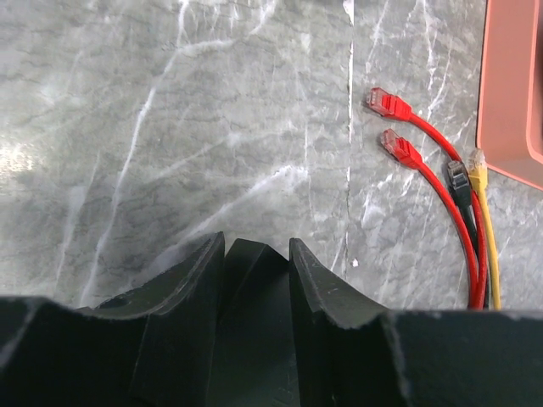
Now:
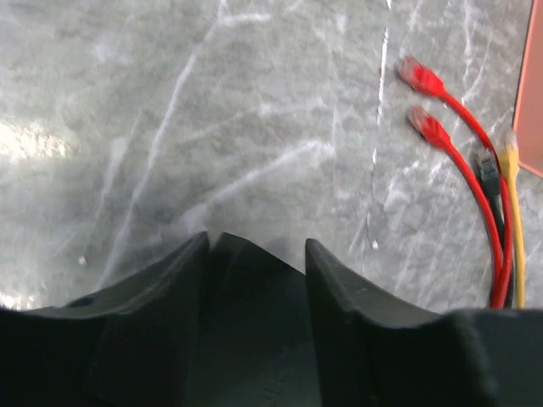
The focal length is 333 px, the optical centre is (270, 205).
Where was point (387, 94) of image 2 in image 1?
[356, 110]
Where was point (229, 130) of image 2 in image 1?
[197, 164]
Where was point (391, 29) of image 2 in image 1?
[356, 45]
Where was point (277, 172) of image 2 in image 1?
[251, 202]
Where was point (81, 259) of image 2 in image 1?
hidden
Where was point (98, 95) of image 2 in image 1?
[50, 142]
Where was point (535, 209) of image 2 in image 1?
[503, 206]
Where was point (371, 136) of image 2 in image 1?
[343, 154]
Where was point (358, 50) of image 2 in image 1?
[325, 68]
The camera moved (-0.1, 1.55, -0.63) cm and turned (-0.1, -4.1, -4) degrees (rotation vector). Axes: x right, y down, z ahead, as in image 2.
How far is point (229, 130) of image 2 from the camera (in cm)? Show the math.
Match in image 1: (197, 164)
Lens distortion: small
Corrected for the turn = (197, 164) rotated by (0.1, 4.1, 4) degrees = (225, 160)
Disparity in y = 160 - 130 = 30 px
Pixels from centre = 160 - 205 = -45 px
Depth = (focal length * move down - pixels from centre * move ahead) / disparity = (333 * 1.55 - (-45) * (-0.63)) / 30 = (516.15 - 28.35) / 30 = 487.8 / 30 = 16.3 cm
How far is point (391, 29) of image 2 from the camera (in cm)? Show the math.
Match in image 1: (356, 45)
Lens distortion: small
Corrected for the turn = (356, 45) rotated by (0.1, 4.1, 4) degrees = (393, 48)
Disparity in y = 48 - 29 = 19 px
Pixels from centre = 48 - 205 = -157 px
Depth = (focal length * move down - pixels from centre * move ahead) / disparity = (333 * 1.55 - (-157) * (-0.63)) / 19 = (516.15 - 98.91) / 19 = 417.24 / 19 = 22.0 cm
